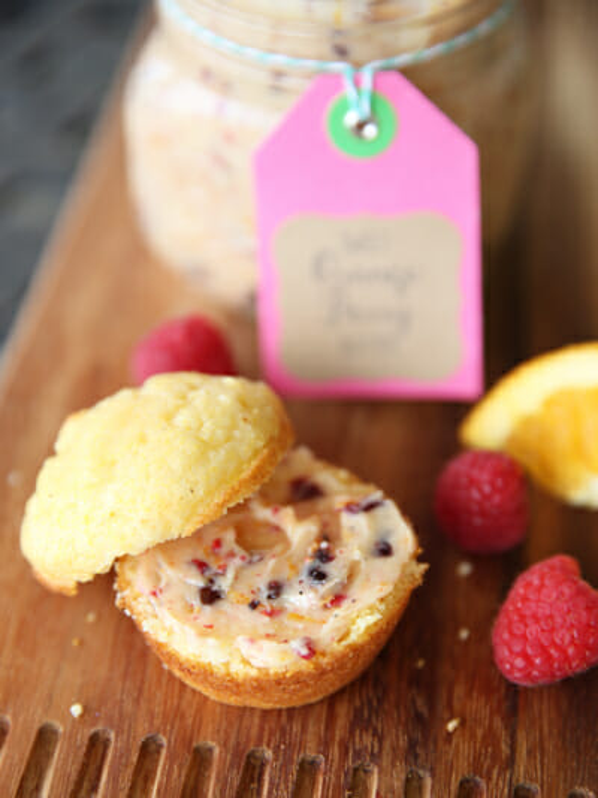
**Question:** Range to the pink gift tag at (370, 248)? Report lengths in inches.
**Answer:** 13.5 in

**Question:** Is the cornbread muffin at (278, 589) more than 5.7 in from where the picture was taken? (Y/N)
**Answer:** Y

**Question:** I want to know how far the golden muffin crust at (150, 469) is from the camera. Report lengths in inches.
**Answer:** 11.3 in

